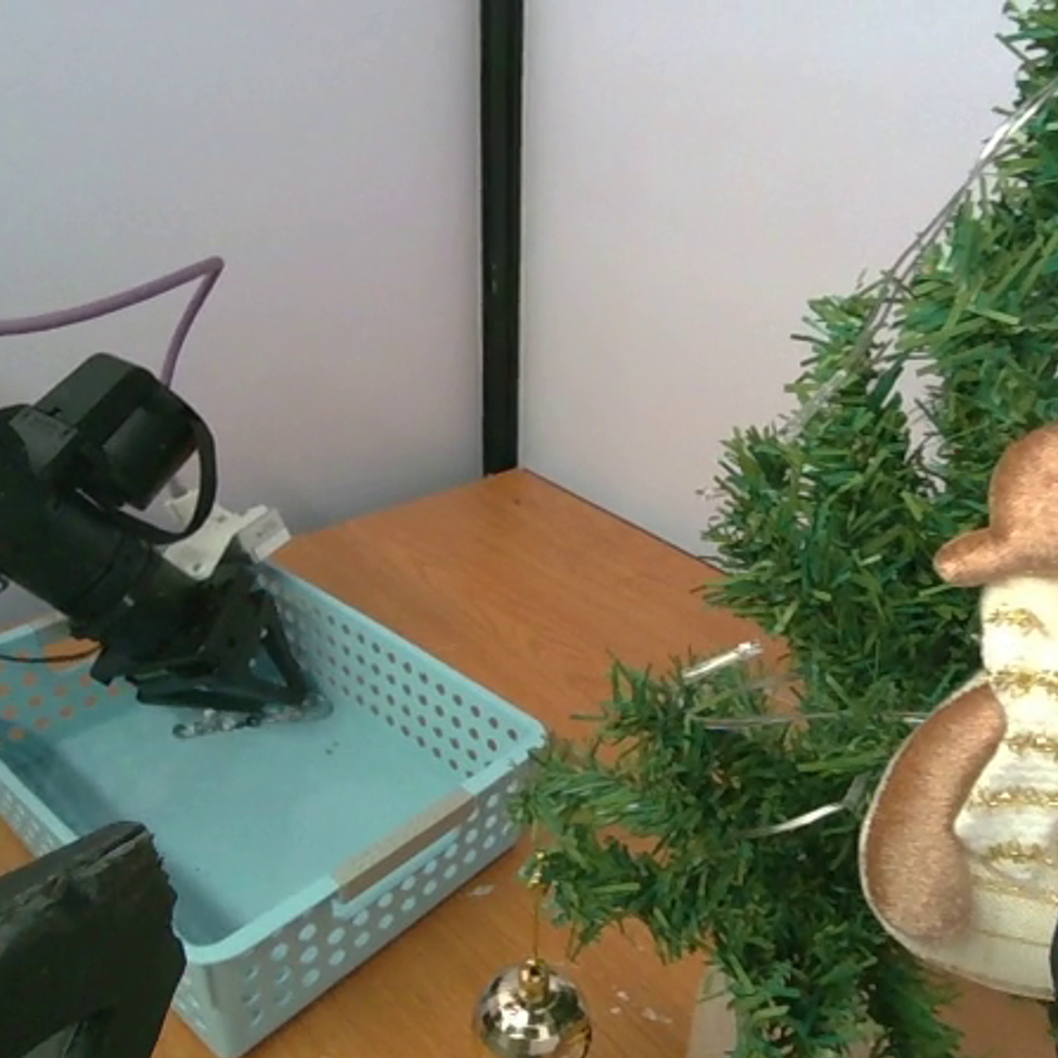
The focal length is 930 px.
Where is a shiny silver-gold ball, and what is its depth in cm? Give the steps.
Pixel: (529, 1016)
Edges: (476, 1039), (589, 1011)
Span in the image = sqrt((589 - 476)**2 + (1039 - 1011)**2) = 116 px
Real span ~ 3.7 cm
Depth = focal length * real span / span in the image = 930 * 3.7 / 116 = 29.7 cm
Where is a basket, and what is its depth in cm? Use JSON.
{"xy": [308, 839], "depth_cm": 52.7}
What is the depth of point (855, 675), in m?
0.243
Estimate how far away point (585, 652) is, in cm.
70.7
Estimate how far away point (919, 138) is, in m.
0.608
